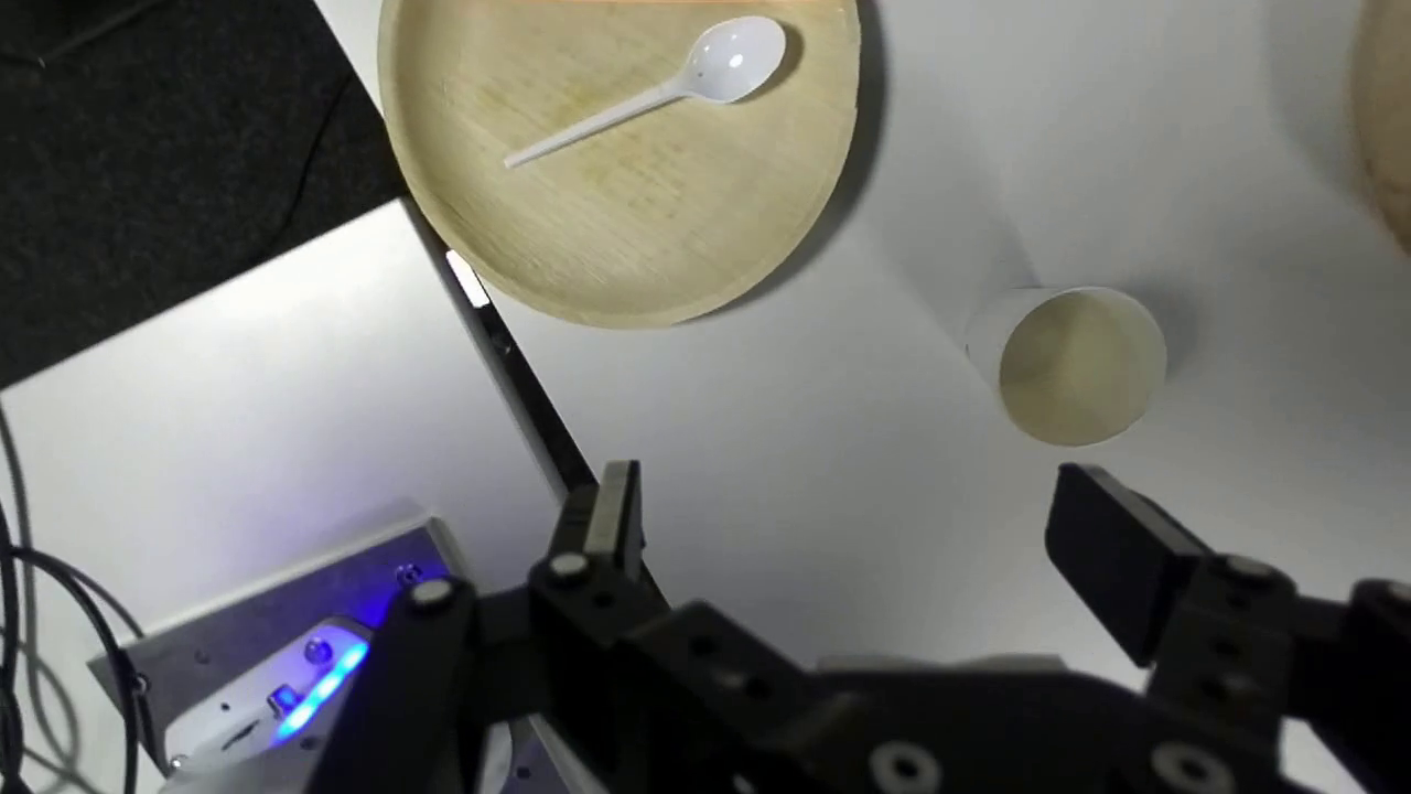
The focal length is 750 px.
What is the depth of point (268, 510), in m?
0.481
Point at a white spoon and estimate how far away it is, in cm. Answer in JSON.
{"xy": [736, 53], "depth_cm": 39.5}
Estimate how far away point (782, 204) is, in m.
0.416
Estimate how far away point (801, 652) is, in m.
0.497
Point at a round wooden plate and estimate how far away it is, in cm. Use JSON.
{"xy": [634, 227], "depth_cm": 43.0}
